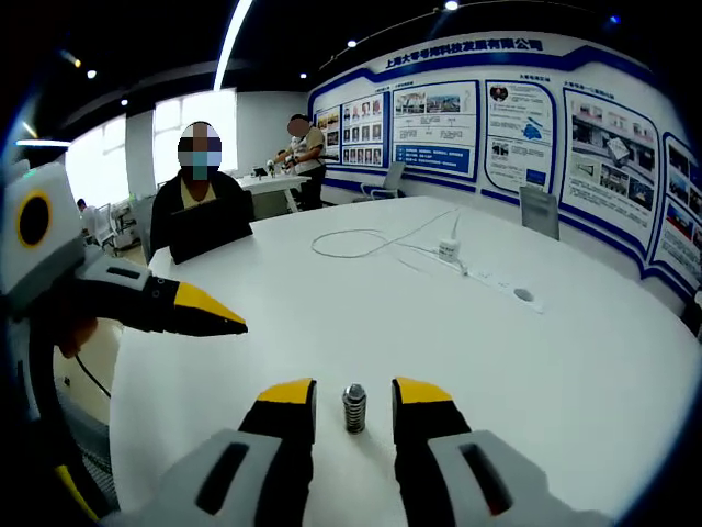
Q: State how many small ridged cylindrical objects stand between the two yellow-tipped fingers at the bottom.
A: Just one
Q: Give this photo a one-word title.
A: Robotics
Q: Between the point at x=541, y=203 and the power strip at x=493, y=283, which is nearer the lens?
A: The power strip at x=493, y=283.
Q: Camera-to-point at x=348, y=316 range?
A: 28.6 centimeters.
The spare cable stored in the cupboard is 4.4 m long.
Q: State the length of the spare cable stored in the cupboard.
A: 4.4 m
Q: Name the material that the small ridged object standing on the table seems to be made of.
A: Metal, by its look
